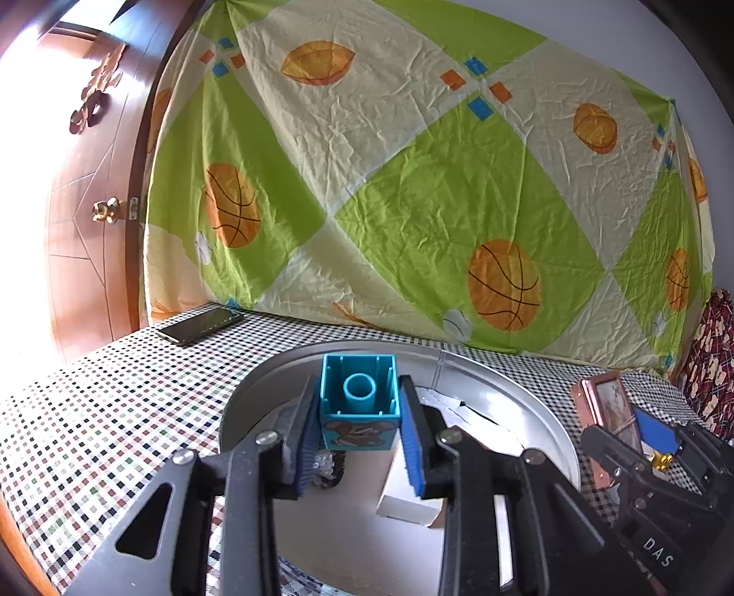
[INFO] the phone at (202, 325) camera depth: 41.9 centimeters
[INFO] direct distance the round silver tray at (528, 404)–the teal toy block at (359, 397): 20.2 centimeters
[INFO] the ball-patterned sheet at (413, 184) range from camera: 41.1 centimeters
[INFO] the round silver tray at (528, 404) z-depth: 22.0 centimeters
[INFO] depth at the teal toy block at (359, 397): 10.8 centimeters
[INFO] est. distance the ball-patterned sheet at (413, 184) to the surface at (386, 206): 5.9 centimeters
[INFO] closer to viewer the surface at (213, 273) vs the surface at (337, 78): the surface at (337, 78)
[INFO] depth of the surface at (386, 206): 42.9 centimeters
